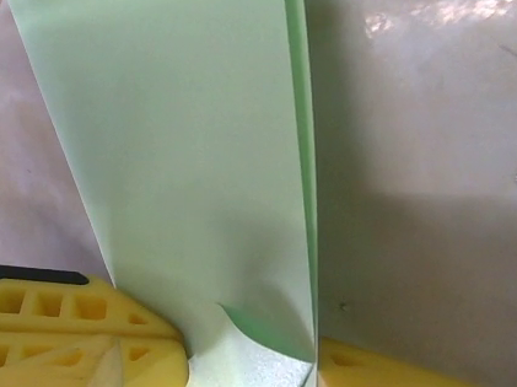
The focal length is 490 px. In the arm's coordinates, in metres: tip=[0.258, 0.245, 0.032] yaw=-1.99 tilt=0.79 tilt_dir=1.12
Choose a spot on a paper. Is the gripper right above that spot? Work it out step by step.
Paper: at (179, 122)
Spot straight below the gripper: (277, 305)
Error right in the picture ~ -0.029 m
Error up in the picture ~ 0.036 m
Picture right, in the arm's axes = (cos(yaw), sin(yaw)) = (cos(-1.99), sin(-1.99)) = (-0.407, -0.913)
Picture up, in the arm's axes = (-sin(yaw), cos(yaw)) = (0.913, -0.407)
Move = error right * picture right + error up * picture up = -0.029 * (-0.407, -0.913) + 0.036 * (0.913, -0.407) = (0.045, 0.012) m
Target = tip + move = (0.258, 0.245) + (0.045, 0.012) = (0.303, 0.257) m
Length of the move = sqrt(0.045**2 + 0.012**2) = 0.047 m
Lined up (within 0.02 m)? 0.047 >= 0.02, so no
